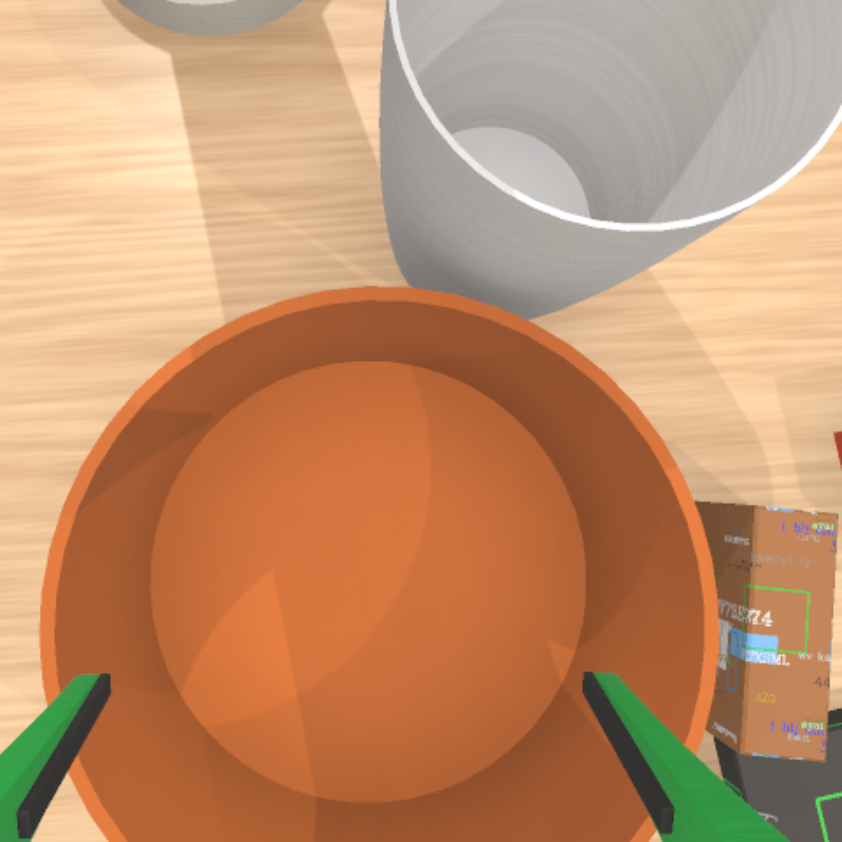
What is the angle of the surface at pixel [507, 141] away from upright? 90°
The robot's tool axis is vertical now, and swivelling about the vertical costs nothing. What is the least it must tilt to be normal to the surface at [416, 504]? 0°
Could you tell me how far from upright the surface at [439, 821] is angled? 4°
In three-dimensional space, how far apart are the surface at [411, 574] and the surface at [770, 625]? 10.1 cm
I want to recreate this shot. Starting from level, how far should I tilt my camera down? 83°
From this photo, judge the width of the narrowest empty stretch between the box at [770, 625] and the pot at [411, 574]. 2.4 cm
